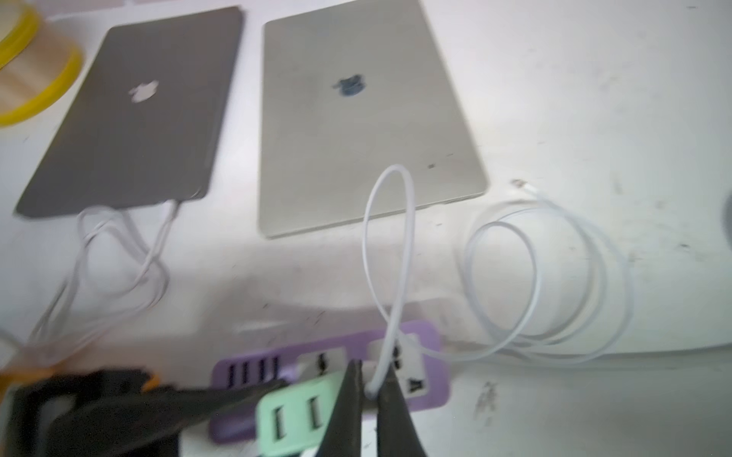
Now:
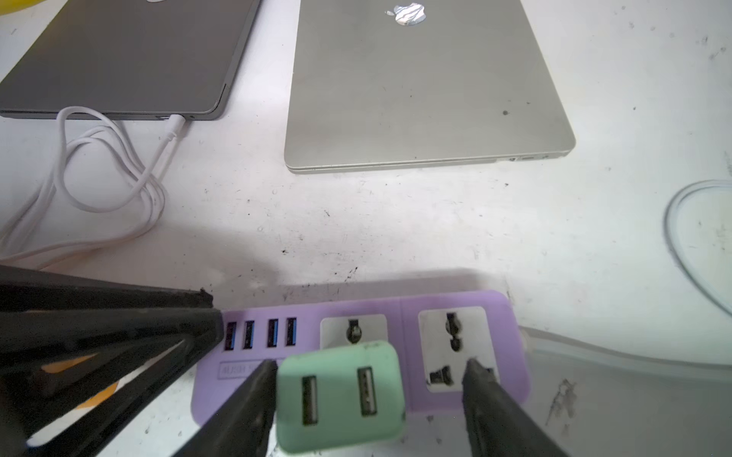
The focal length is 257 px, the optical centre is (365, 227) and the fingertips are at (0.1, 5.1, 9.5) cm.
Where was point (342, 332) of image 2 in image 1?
[313, 364]
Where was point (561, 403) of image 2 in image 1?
[485, 400]
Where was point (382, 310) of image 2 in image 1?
[343, 343]
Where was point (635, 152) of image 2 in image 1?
[541, 182]
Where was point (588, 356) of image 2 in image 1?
[505, 360]
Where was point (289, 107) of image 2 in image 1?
[260, 183]
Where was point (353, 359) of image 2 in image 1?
[307, 392]
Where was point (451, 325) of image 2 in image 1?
[396, 349]
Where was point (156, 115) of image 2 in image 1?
[152, 202]
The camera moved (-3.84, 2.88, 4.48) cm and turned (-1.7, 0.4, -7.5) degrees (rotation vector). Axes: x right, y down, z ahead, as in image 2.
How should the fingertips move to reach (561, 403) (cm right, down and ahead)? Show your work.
Same point in image 1: (485, 400)
Lens distortion: small
With the camera's turn undone = (485, 400) rotated by (1.7, -0.4, 7.5) degrees = (458, 402)
Disparity in x = 458 - 561 = -103 px
Pixels from centre = 458 - 365 = 93 px
Depth = (focal length * move right - pixels from centre * move ahead) / disparity = (257 * (-3.84) - 93 * 4.48) / (-103) = (-986.88 - 416.64) / (-103) = -1403.52 / (-103) = 13.6 cm
Right of the camera: about 10.4 cm
Down from the camera: about 8.7 cm
From the fingertips = (right, down, depth) - fingertips = (10.4, 8.7, 13.6) - (0.1, 5.1, 9.5) = (10.3, 3.6, 4.1) cm
Between the fingers? no
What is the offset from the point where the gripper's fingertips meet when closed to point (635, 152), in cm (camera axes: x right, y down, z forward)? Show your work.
Same point in image 1: (541, 182)
Lens distortion: small
With the camera's turn undone = (541, 182) rotated by (1.7, -0.4, 7.5) degrees = (544, 198)
Disparity in x = 544 - 635 = -91 px
Pixels from centre = 544 - 365 = 179 px
Depth = (focal length * move right - pixels from centre * move ahead) / disparity = (257 * (-3.84) - 179 * 4.48) / (-91) = (-986.88 - 801.92) / (-91) = -1788.8 / (-91) = 19.7 cm
Right of the camera: about 20.8 cm
Down from the camera: about -5.4 cm
From the fingertips = (right, down, depth) - fingertips = (20.8, -5.4, 19.7) - (0.1, 5.1, 9.5) = (20.7, -10.5, 10.2) cm
Between the fingers? no
